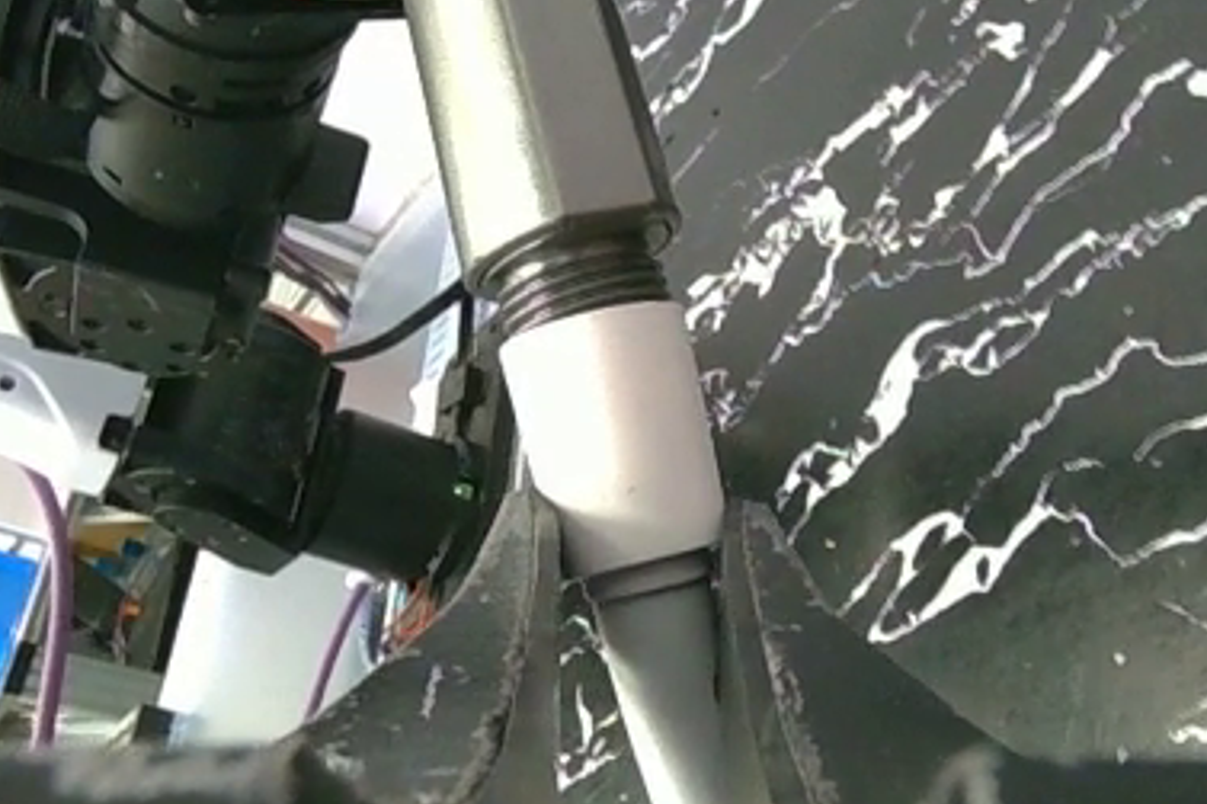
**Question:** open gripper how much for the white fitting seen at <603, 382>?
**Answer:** 1.9 centimeters

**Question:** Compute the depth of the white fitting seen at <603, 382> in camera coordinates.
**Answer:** 13.0 centimeters

